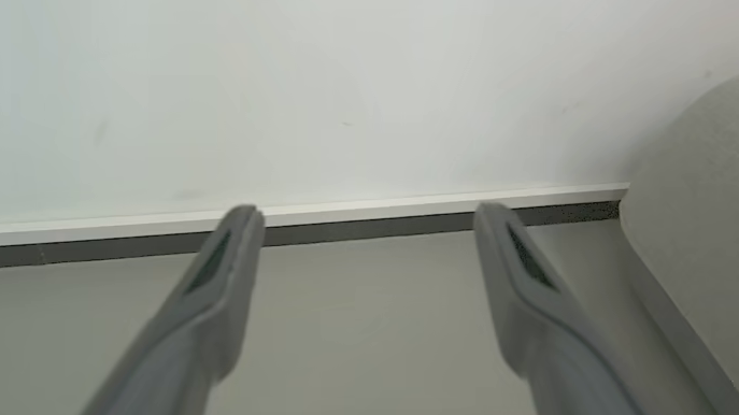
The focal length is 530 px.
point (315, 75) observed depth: 57.8 cm
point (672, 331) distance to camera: 62.1 cm
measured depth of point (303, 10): 52.3 cm
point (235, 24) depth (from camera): 51.8 cm
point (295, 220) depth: 70.5 cm
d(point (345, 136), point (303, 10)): 16.9 cm
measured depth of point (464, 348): 65.4 cm
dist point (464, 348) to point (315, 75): 37.1 cm
